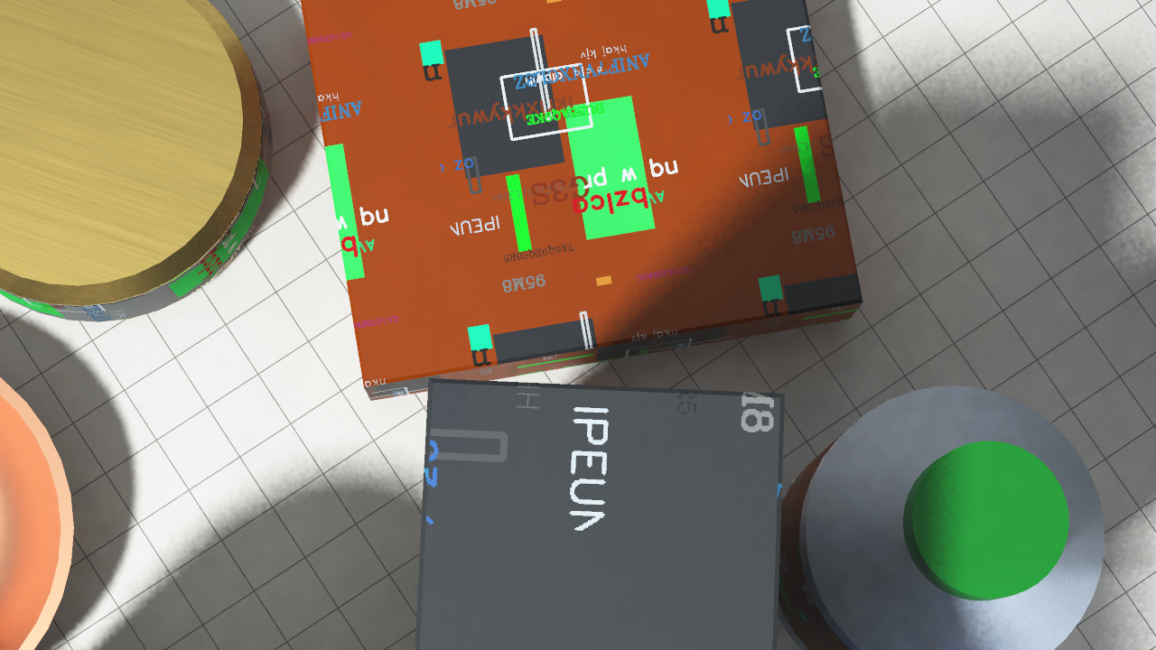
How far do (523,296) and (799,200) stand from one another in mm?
69

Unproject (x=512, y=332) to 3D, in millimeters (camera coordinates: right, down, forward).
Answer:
(-15, 2, 632)

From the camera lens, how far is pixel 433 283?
63.3cm

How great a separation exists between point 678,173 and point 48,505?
0.168 m

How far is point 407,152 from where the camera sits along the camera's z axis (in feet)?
2.093

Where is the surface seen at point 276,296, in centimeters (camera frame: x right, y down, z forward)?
(-7.4, -0.7, 66.2)

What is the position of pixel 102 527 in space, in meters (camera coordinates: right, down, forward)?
(-0.115, 0.049, 0.653)

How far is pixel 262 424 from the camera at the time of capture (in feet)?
2.156

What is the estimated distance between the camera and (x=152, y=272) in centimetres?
62.8

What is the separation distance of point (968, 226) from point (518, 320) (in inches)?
4.65

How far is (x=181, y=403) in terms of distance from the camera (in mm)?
658

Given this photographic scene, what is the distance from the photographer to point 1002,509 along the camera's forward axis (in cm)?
51.5

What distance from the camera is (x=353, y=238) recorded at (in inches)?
24.99

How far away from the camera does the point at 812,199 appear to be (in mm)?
638

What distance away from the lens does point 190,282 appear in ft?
2.116

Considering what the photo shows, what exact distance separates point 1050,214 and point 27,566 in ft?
0.864

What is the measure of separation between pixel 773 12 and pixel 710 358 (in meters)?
0.086
